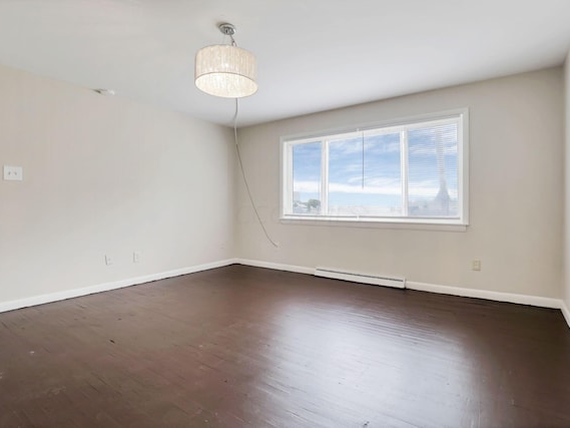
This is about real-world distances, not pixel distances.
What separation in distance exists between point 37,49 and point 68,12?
2.59 feet

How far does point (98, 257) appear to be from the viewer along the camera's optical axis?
12.2 ft

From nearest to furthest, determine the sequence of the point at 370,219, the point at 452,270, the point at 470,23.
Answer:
the point at 470,23 < the point at 452,270 < the point at 370,219

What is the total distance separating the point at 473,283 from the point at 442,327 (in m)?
1.09

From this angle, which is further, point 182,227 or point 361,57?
point 182,227

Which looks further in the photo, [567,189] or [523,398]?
[567,189]

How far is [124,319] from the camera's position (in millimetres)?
2837

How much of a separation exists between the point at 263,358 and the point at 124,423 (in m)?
0.85

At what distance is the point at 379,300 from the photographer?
3.26 meters

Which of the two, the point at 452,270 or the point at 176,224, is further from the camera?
the point at 176,224

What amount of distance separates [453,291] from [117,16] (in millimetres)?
3965

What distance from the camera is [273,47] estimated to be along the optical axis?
102 inches

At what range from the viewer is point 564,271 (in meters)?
2.71

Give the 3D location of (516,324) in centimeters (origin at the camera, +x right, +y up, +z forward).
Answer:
(194, -92, 251)

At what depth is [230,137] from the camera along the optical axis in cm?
530

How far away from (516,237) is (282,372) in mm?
2719

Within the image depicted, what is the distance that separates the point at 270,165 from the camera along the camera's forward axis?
4984 mm

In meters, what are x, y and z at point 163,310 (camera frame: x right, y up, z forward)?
(-1.17, -0.93, 3.06)

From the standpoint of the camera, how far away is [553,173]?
2844 mm

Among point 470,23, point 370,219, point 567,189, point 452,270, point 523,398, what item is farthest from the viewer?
point 370,219

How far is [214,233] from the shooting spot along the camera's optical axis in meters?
5.10

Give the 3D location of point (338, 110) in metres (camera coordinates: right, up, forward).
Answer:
(0.74, 1.43, 4.26)

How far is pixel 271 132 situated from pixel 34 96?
2.90m
